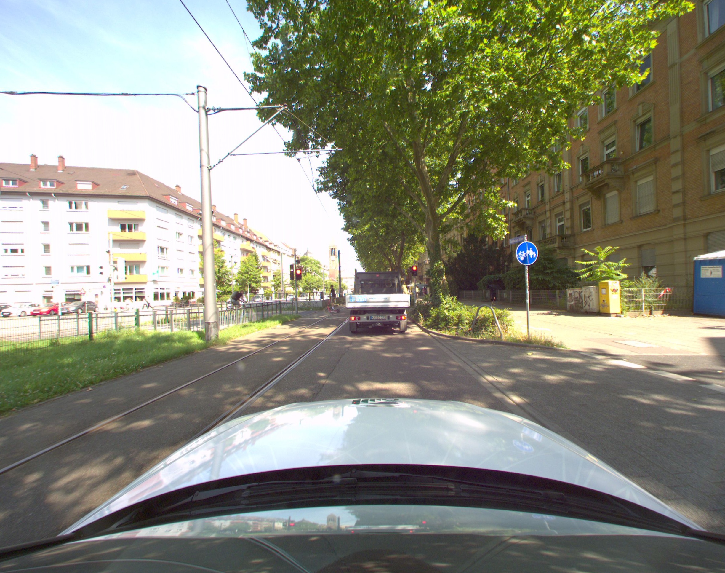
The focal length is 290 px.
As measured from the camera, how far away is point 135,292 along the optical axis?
40677 millimetres

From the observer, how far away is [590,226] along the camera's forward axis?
807 inches

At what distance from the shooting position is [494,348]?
22.0ft

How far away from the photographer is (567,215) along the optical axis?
21.8 metres

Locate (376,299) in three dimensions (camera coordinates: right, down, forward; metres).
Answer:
(0.48, 0.44, 9.31)

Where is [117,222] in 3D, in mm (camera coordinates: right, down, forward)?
(-33271, -8519, 40243)

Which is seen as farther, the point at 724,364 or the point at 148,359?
the point at 148,359

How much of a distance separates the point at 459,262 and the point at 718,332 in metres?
22.4

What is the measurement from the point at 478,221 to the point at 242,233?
66.4 meters

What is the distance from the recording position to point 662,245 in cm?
1474

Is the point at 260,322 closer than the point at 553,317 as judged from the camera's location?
No

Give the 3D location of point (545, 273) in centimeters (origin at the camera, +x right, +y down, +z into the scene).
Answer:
(1053, -75, 1616)

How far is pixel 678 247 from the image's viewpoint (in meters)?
13.7

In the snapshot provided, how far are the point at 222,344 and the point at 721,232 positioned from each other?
67.9 ft

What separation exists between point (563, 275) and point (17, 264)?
59895 mm

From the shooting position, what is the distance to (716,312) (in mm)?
9468

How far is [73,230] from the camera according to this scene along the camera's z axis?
39.5 m

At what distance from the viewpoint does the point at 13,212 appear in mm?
38397

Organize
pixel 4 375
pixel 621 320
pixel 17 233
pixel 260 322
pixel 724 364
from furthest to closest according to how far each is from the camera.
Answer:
1. pixel 17 233
2. pixel 260 322
3. pixel 621 320
4. pixel 4 375
5. pixel 724 364

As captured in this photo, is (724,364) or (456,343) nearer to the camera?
(724,364)

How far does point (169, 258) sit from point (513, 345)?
50792 mm

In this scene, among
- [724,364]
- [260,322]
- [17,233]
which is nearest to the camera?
[724,364]

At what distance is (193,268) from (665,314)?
5723cm
